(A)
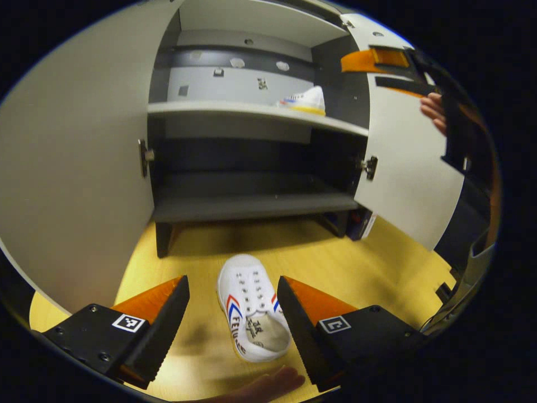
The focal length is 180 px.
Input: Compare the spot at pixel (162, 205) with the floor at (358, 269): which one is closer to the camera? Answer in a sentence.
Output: Of the spot at pixel (162, 205) and the floor at (358, 269), the one in front from the camera's view is the spot at pixel (162, 205).
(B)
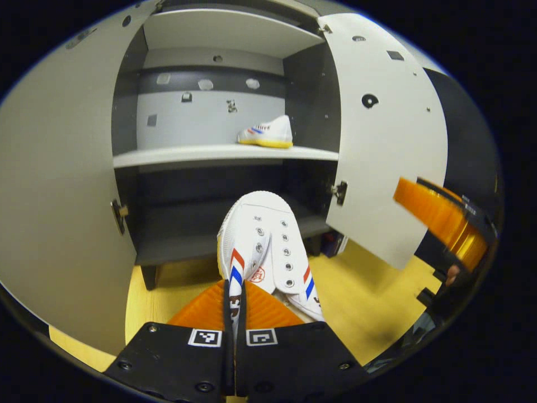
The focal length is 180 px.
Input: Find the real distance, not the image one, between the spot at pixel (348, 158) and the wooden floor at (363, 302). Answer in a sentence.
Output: From the spot at pixel (348, 158) to the wooden floor at (363, 302) it is 0.372 metres.
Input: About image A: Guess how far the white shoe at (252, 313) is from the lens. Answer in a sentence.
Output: The scene depth at the white shoe at (252, 313) is 0.186 metres.
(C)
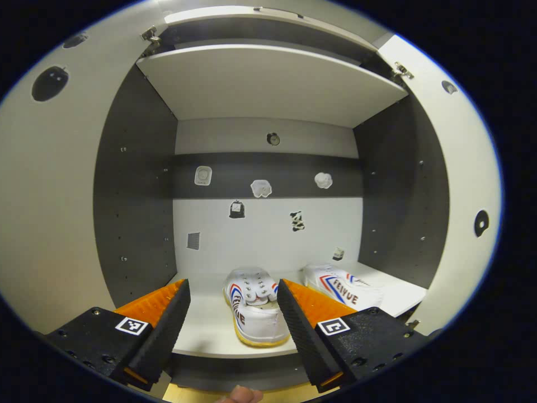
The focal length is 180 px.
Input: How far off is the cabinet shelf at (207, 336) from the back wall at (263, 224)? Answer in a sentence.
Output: The Euclidean distance from the back wall at (263, 224) to the cabinet shelf at (207, 336) measures 0.280 metres.
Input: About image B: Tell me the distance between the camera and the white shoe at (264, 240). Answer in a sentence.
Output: The distance between the lens and the white shoe at (264, 240) is 0.164 metres.
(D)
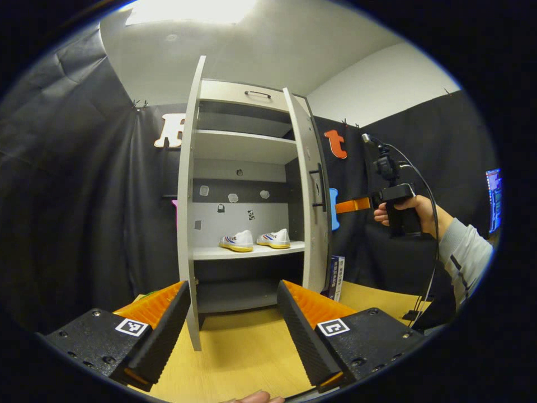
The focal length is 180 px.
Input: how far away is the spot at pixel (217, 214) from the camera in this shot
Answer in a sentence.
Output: As far as I can tell, the spot at pixel (217, 214) is 0.743 metres from the camera.
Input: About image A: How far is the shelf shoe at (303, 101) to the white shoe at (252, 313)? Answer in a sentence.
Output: The 3D distance between the shelf shoe at (303, 101) and the white shoe at (252, 313) comes to 0.403 metres.
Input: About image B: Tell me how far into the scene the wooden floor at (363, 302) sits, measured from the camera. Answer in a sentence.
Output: Relative to the camera, the wooden floor at (363, 302) sits at a depth of 0.310 metres.
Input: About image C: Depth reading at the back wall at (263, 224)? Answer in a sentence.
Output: The distance from the camera to the back wall at (263, 224) is 0.392 metres.
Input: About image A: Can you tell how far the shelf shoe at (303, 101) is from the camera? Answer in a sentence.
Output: The distance between the camera and the shelf shoe at (303, 101) comes out to 0.292 metres.
